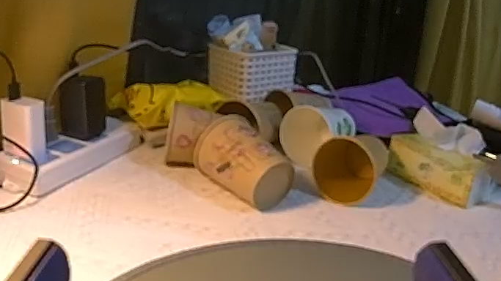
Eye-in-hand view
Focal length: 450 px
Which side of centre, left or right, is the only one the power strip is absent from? Right.
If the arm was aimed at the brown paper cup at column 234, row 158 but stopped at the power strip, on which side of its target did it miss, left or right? Left.
